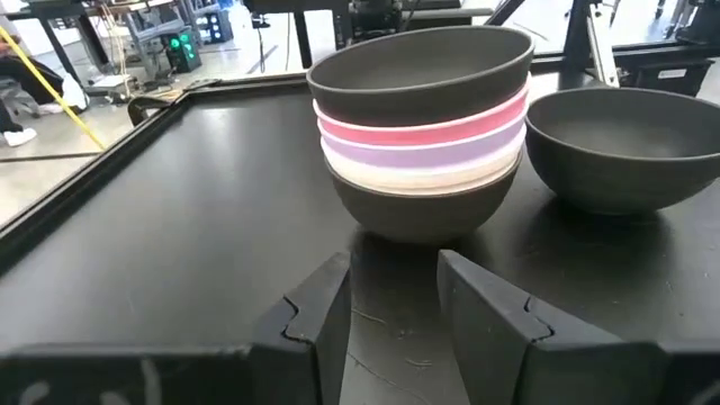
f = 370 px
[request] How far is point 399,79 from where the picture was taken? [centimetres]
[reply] I'd say 31.7 centimetres.
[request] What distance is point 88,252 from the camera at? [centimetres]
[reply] About 34.5 centimetres.
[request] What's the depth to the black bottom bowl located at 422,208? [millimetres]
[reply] Close to 230 millimetres.
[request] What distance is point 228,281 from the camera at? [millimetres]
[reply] That's 296 millimetres.
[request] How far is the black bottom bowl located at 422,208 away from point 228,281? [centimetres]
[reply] It comes to 17.2 centimetres.
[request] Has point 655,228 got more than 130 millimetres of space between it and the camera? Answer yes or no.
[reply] yes
